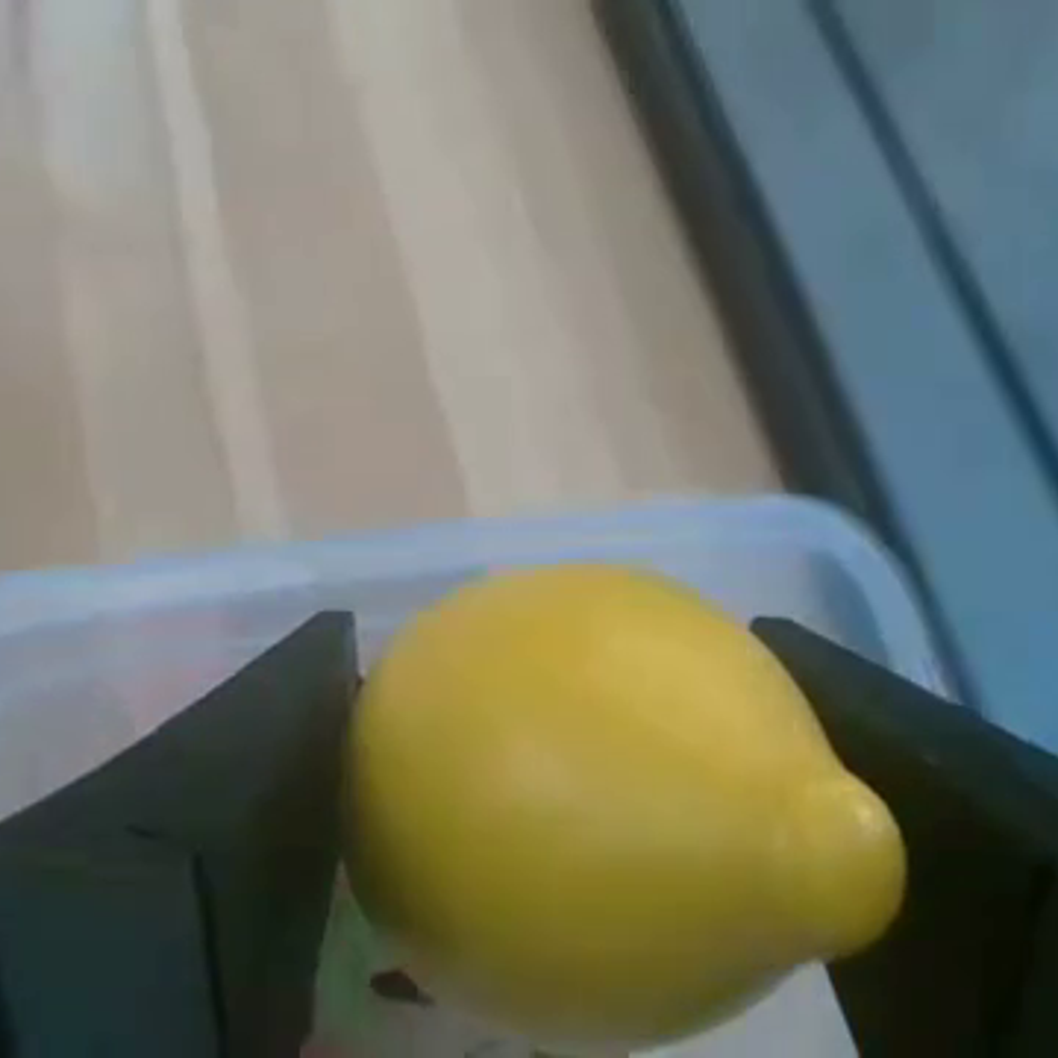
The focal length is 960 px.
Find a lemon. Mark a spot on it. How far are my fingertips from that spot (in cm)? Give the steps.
Where the fingertips would meet: at (557, 690), depth ≈ 10.9 cm
Lemon: at (624, 847), depth ≈ 7.4 cm
Forward = object depth - fingertip depth = 7.4 - 10.9 = -3.5 cm
Right of the fingertips ≈ 0.2 cm
Down from the fingertips ≈ 0.7 cm
Distance = √(forward² + right² + down²) = √((-3.5)² + 0.2² + 0.7²) = 3.6 cm
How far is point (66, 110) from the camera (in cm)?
25.3
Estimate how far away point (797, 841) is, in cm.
7.1
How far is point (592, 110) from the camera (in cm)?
31.5
